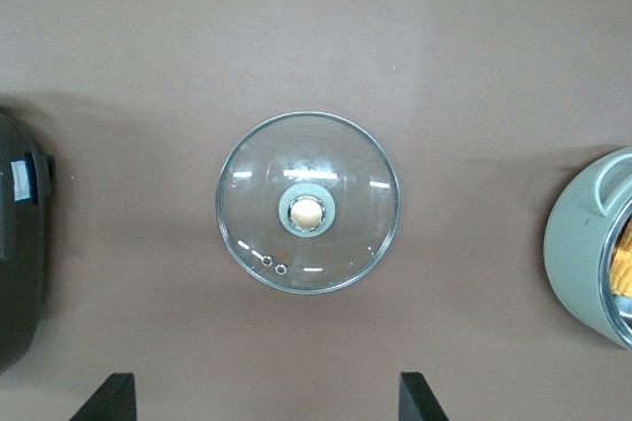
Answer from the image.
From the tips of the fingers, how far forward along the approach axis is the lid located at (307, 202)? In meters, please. approximately 0.372 m
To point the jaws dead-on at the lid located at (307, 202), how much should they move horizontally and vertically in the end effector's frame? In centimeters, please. right by 2.2 cm, then up by 4.2 cm
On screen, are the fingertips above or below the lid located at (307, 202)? below
